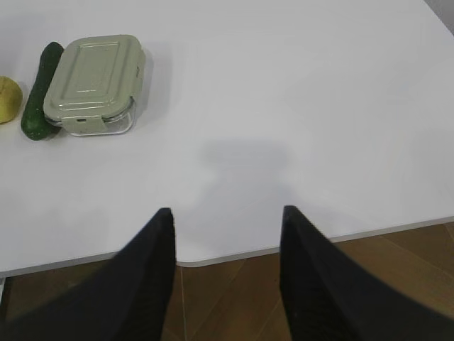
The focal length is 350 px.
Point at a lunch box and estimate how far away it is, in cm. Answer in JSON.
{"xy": [94, 81], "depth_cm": 41.0}
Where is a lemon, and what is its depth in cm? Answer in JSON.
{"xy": [8, 99], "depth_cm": 45.0}
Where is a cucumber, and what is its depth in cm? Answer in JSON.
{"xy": [42, 93], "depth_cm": 43.5}
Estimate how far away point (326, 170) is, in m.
0.390
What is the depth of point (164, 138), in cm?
43.2
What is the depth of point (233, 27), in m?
0.543
